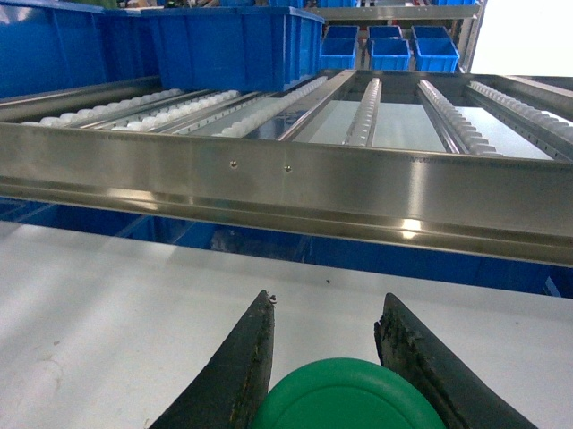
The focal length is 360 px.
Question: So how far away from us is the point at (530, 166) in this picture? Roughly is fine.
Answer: Roughly 30 centimetres from the viewpoint.

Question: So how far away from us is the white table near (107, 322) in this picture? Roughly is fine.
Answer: Roughly 39 centimetres from the viewpoint.

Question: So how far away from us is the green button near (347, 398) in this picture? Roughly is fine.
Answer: Roughly 7 centimetres from the viewpoint.

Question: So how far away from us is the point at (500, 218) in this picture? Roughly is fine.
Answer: Roughly 33 centimetres from the viewpoint.

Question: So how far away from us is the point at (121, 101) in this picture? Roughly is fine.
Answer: Roughly 71 centimetres from the viewpoint.

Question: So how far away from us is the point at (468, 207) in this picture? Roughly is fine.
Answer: Roughly 33 centimetres from the viewpoint.

